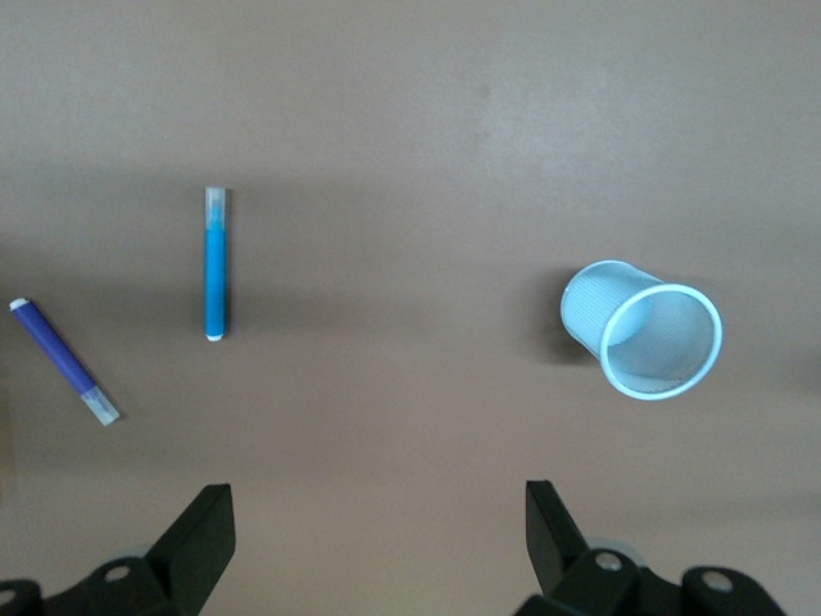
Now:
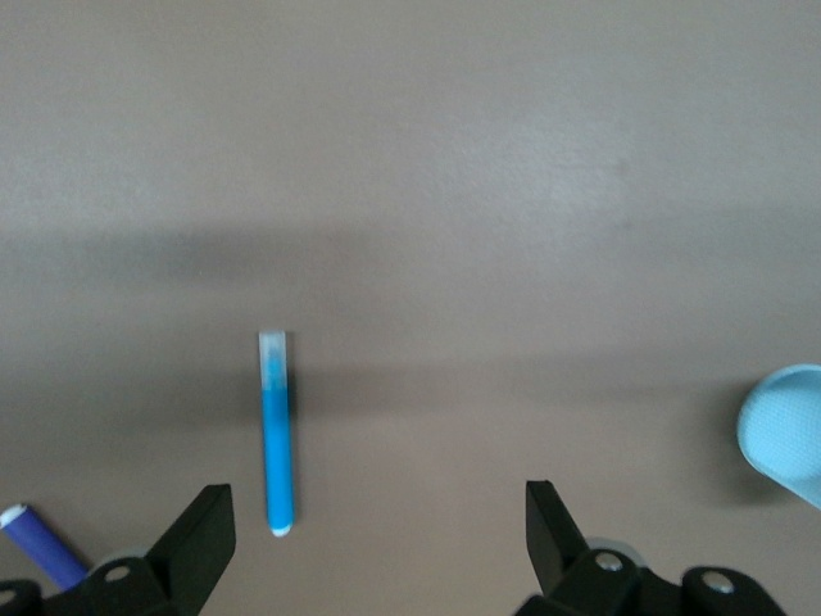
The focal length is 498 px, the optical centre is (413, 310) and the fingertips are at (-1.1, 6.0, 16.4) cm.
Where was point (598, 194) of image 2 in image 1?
[466, 108]
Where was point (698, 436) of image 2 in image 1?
[529, 307]
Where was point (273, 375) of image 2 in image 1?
[214, 218]
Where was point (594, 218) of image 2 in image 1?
[462, 127]
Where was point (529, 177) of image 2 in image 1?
[413, 90]
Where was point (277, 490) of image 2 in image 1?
[213, 307]
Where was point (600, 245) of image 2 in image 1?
[465, 148]
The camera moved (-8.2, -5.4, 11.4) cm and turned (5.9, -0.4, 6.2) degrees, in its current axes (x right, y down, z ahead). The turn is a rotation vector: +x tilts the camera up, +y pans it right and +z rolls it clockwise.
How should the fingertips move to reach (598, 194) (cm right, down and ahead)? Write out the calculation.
Match in image 1: (466, 108)
Lens distortion: small
Corrected for the turn = (466, 108) rotated by (-5.9, 0.4, -6.2) degrees = (449, 161)
Parallax in x = 449 - 598 = -149 px
Pixels from centre = 449 - 413 = 36 px
Depth = (focal length * move right - pixels from centre * move ahead) / parallax = (498 * (-8.2) - 36 * 11.4) / (-149) = (-4083.6 - 410.4) / (-149) = -4494 / (-149) = 30.2 cm
Right of the camera = (x - centre x) * depth / focal length = (598 - 413) * 30.2 / 498 = 11.2 cm
Down from the camera = (y - centre y) * depth / focal length = (194 - 310) * 30.2 / 498 = -7.0 cm
From the fingertips = (right, down, depth) - fingertips = (11.2, -7.0, 30.2) - (-1.1, 6.0, 16.4) = (12.3, -13.0, 13.8) cm
Is that point where the fingertips would close? no
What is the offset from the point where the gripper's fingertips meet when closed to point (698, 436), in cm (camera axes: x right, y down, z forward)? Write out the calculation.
Match in image 1: (529, 307)
Lens distortion: small
Corrected for the turn = (529, 307) rotated by (-5.9, 0.4, -6.2) degrees = (535, 346)
Parallax in x = 535 - 698 = -163 px
Pixels from centre = 535 - 413 = 122 px
Depth = (focal length * move right - pixels from centre * move ahead) / parallax = (498 * (-8.2) - 122 * 11.4) / (-163) = (-4083.6 - 1390.8) / (-163) = -5474.4 / (-163) = 33.6 cm
Right of the camera: about 19.4 cm
Down from the camera: about 8.7 cm
From the fingertips = (right, down, depth) - fingertips = (19.4, 8.7, 33.6) - (-1.1, 6.0, 16.4) = (20.5, 2.7, 17.2) cm
Is that point where the fingertips would close? no
